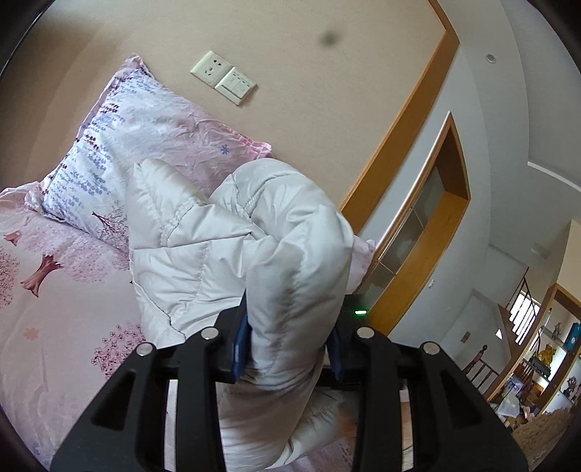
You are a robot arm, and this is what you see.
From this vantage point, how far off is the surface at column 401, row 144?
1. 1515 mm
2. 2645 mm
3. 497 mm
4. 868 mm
4.
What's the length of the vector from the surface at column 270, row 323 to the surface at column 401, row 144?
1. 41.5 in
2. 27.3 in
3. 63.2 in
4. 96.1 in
1.
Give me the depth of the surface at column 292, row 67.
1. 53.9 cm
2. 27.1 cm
1.
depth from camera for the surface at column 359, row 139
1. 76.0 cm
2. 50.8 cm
1.
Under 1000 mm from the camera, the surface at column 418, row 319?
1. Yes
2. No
2.
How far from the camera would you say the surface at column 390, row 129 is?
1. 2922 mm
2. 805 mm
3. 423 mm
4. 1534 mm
2.
